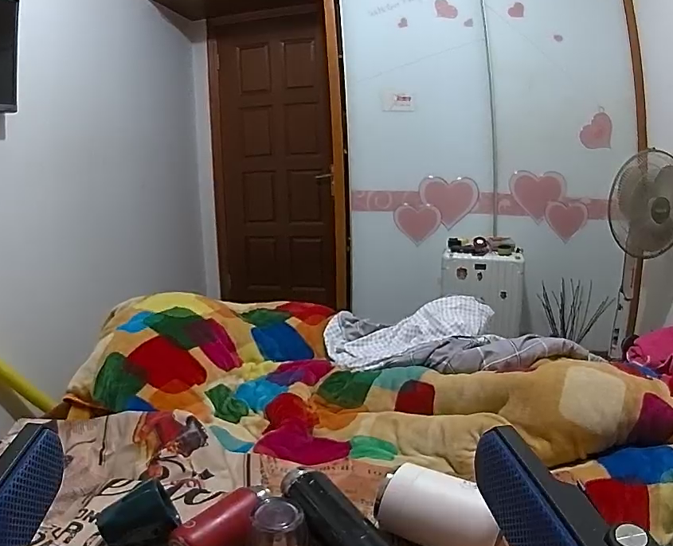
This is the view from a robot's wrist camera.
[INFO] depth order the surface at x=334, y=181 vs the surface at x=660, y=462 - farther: the surface at x=334, y=181
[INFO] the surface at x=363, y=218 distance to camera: 240 cm
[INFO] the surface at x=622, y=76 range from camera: 199 cm
